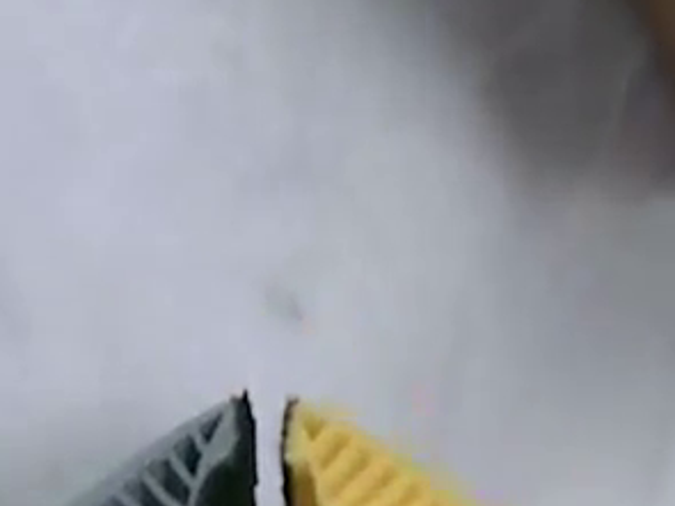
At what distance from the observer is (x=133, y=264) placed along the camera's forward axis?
7.18 inches

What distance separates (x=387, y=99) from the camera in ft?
0.60

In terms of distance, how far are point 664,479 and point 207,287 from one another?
0.263ft

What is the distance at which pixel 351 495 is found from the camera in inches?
4.35

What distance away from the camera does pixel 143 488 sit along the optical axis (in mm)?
112

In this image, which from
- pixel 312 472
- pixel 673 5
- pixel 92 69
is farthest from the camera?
pixel 92 69

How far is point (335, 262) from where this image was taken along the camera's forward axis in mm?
176

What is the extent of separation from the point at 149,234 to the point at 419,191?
0.160 ft

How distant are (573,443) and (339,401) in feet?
0.12

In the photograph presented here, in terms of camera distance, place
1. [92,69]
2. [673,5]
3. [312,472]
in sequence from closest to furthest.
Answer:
[312,472]
[673,5]
[92,69]

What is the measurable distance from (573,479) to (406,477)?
0.06m

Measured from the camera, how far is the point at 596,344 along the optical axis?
0.541 feet

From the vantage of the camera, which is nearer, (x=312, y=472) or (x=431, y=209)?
(x=312, y=472)

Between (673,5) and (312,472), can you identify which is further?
(673,5)

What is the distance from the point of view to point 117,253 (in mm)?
183

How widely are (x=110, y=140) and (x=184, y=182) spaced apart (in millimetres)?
17

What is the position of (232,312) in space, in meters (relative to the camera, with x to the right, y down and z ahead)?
(-0.018, 0.010, 0.177)

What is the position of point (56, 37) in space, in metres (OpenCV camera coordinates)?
(-0.054, -0.042, 0.198)

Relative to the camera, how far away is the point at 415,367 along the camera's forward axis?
0.17 m

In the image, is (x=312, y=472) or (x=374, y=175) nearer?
(x=312, y=472)

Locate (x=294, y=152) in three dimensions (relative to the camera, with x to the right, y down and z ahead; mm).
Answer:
(-8, -18, 184)

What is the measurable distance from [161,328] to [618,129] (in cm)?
8.5

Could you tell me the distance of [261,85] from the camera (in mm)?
189
